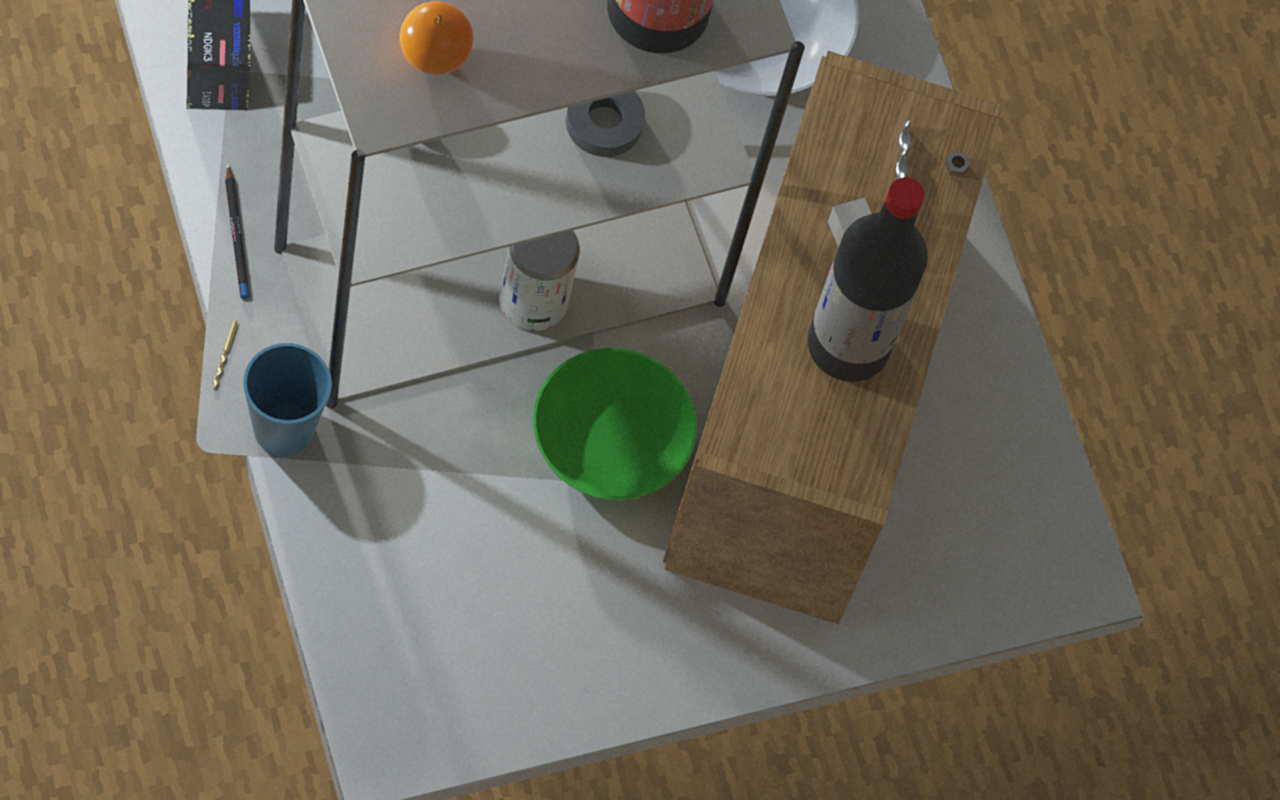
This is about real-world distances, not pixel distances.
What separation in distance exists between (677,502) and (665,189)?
1.078 ft

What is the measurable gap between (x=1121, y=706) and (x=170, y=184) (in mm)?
1334

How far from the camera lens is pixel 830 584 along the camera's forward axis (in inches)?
149.17

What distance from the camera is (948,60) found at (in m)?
4.98

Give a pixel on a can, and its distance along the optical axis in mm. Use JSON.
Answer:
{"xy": [539, 281], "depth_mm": 3840}

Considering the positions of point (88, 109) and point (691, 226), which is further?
point (88, 109)

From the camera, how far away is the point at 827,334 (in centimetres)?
363.4

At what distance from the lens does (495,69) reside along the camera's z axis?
11.412 feet

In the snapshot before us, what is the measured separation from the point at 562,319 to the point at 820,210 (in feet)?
1.06

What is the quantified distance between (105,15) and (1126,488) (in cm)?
131.4

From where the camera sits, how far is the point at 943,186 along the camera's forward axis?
148.79 inches

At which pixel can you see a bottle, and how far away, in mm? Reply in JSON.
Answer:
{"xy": [870, 287], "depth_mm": 3519}

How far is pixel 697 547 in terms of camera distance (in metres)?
3.80

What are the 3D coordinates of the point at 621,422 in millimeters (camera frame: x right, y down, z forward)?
(-17, 21, 3920)

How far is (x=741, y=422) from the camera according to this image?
3.66 m

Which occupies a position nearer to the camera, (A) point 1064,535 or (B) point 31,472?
(A) point 1064,535

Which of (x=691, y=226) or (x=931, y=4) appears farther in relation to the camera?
(x=931, y=4)

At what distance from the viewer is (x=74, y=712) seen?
4536 millimetres

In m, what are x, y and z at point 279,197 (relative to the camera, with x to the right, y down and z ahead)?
(-0.334, -0.188, 3.847)
